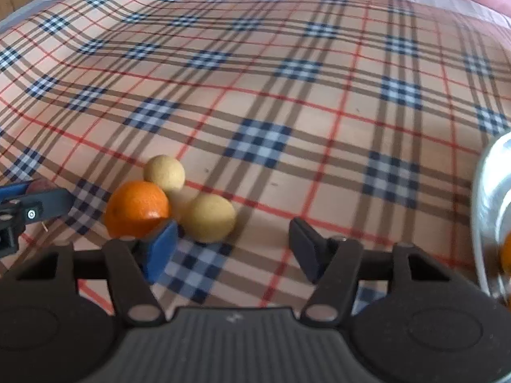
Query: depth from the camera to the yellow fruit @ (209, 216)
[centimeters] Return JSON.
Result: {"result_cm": 16.1}
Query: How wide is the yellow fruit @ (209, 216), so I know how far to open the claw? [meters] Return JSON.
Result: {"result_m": 0.028}
